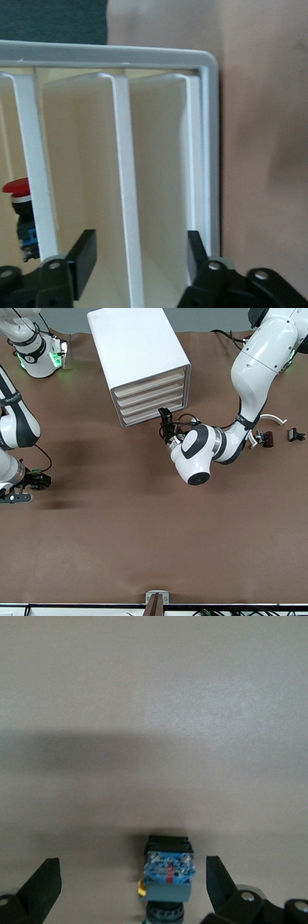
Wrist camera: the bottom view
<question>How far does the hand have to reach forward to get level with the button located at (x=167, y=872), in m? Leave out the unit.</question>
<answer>0.009</answer>
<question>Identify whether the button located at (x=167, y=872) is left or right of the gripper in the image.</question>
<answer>right</answer>
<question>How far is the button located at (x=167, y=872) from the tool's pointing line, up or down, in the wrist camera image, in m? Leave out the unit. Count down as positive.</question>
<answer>+0.013</answer>
